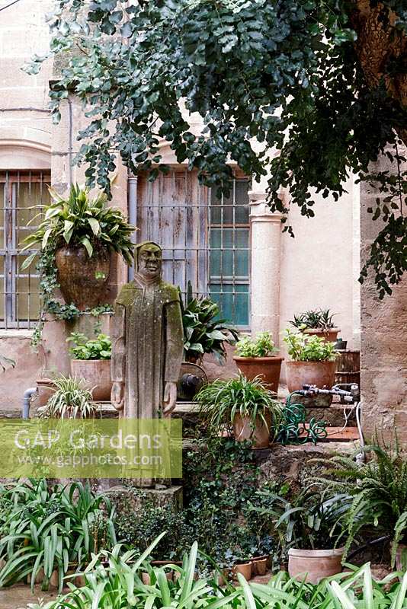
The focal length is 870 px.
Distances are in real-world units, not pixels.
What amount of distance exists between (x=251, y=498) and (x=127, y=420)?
3.55ft

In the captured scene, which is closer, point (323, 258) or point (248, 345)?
point (248, 345)

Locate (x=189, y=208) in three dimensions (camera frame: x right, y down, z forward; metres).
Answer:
(-0.16, -1.06, 9.63)

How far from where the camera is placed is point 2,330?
972 centimetres

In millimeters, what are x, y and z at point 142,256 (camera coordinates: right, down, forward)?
(-449, -353, 6449)

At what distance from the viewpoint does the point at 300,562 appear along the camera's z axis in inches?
204

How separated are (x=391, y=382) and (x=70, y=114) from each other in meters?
4.64

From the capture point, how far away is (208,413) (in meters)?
6.80

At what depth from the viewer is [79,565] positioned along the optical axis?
18.1 feet

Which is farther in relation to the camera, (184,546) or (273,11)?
(184,546)

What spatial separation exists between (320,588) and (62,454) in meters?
3.62

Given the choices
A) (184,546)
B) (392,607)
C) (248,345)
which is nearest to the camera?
(392,607)

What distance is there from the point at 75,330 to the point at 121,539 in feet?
9.63

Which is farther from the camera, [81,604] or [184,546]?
[184,546]

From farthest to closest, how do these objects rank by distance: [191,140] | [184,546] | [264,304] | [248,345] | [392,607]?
[264,304] → [248,345] → [184,546] → [191,140] → [392,607]

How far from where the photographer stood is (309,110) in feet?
15.0

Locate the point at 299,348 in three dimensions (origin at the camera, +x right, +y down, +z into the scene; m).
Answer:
(0.86, 0.39, 7.74)

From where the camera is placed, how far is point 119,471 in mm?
6633

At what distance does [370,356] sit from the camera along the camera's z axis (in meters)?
6.14

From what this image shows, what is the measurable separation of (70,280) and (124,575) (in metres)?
4.89

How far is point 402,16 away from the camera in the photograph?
12.4 feet

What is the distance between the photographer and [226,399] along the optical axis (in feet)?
22.0

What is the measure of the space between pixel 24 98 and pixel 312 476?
5.71 metres
